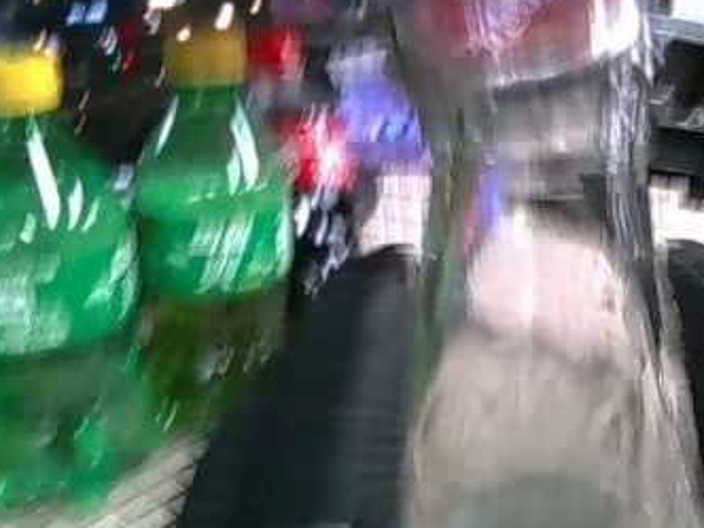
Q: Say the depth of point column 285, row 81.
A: 42.0 centimeters
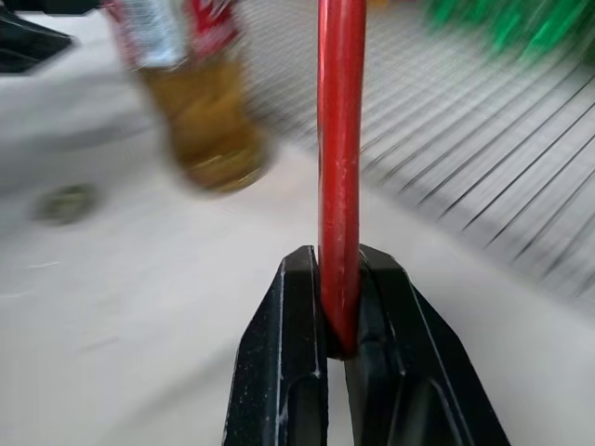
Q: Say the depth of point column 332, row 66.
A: 6.2 centimeters
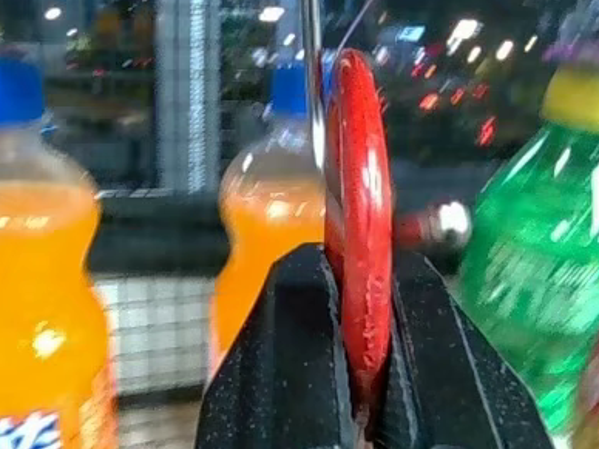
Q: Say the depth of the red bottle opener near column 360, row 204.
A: 6.7 centimeters
